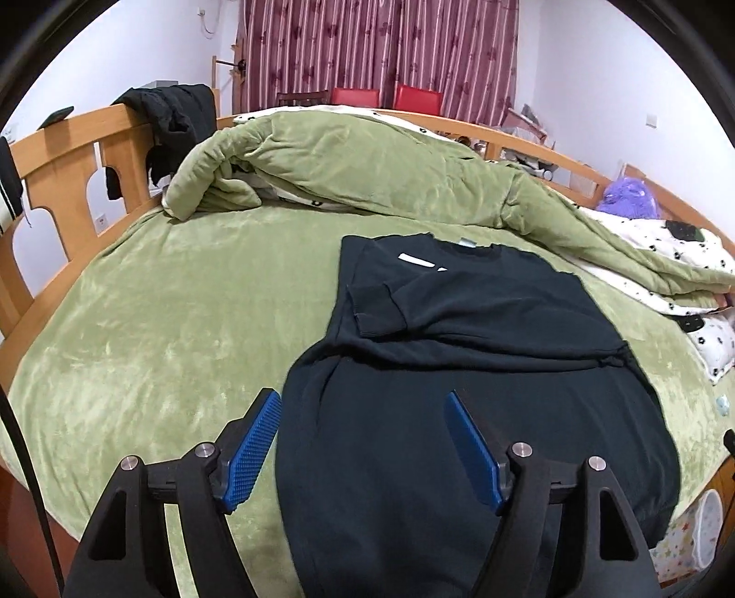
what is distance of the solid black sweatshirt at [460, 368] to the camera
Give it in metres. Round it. ~0.31 metres
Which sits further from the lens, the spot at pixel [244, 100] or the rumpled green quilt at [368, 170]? the spot at pixel [244, 100]
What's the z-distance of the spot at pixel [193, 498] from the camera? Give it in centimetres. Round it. ~5 centimetres
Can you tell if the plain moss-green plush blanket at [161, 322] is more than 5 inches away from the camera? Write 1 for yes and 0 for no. 1
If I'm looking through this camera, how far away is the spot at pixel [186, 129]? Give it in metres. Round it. ~0.51 metres
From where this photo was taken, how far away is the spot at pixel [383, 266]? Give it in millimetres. ~426 millimetres
